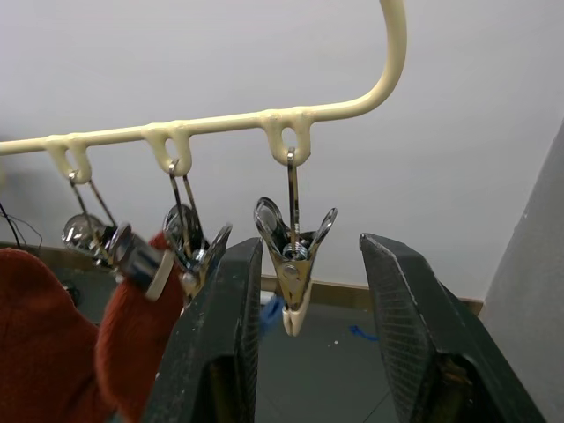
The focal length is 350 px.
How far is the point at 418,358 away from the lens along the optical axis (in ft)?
0.219

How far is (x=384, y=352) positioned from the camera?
0.084 m

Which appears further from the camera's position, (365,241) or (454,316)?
(365,241)

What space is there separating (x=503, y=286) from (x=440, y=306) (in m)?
0.951

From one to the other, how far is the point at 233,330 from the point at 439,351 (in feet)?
0.123

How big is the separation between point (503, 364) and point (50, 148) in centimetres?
20.7

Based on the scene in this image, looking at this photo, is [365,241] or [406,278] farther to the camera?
[365,241]

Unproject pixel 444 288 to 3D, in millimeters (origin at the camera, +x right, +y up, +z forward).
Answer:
(34, -17, 71)

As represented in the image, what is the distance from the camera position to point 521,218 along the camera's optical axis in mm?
782

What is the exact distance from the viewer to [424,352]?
0.065m

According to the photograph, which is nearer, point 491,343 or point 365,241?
point 491,343

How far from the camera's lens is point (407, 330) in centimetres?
7.0

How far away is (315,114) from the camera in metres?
0.156

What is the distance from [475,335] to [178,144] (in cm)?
15.3

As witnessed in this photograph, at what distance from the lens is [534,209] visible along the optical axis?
2.417 ft

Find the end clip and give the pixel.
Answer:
(293, 251)

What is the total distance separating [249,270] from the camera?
0.260ft

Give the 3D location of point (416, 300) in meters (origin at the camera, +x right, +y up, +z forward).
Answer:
(0.027, -0.018, 0.068)
